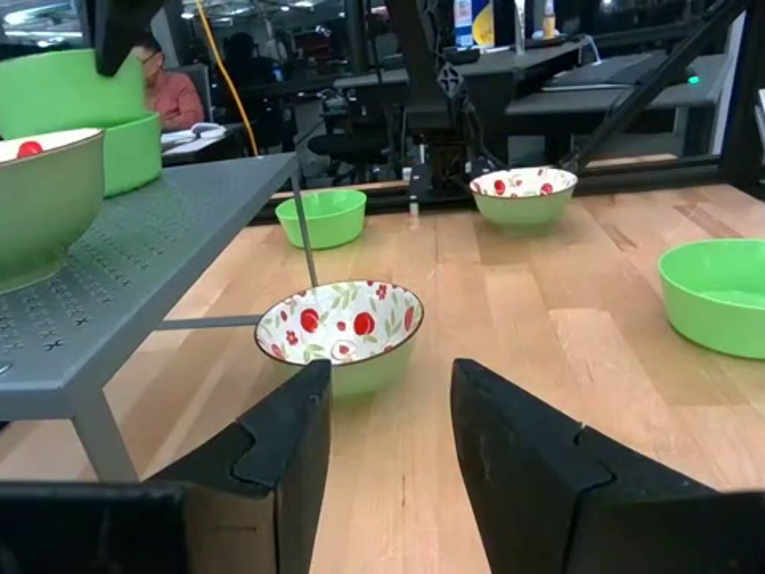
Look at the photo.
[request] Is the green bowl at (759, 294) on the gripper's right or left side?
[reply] right
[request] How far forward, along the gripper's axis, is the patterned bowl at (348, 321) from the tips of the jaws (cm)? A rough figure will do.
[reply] 30
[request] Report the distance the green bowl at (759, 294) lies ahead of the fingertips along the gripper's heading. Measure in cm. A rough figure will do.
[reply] 29
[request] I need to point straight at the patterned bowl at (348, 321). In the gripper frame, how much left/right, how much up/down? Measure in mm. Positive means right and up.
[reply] [-10, -112]
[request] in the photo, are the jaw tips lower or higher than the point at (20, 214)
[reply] lower
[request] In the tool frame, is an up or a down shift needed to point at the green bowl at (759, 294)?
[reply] down
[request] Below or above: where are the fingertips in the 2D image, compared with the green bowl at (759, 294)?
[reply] below
